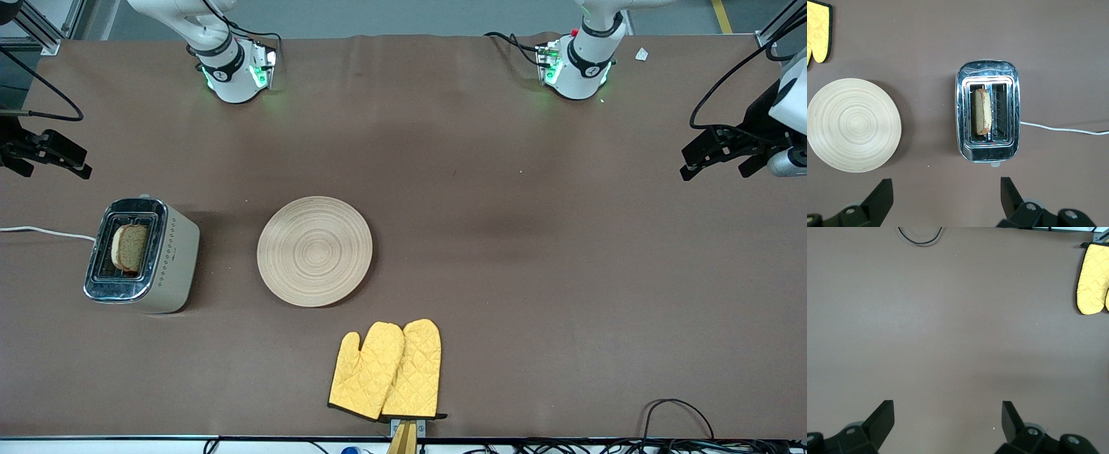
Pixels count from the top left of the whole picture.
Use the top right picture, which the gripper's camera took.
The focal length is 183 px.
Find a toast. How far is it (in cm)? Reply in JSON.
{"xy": [981, 111], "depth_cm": 40.9}
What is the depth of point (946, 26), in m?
0.589
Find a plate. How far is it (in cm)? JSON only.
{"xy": [853, 124], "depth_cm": 60.2}
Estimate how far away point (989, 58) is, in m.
0.599
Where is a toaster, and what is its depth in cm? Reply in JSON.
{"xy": [987, 150], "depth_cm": 44.2}
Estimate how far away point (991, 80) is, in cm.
42.6
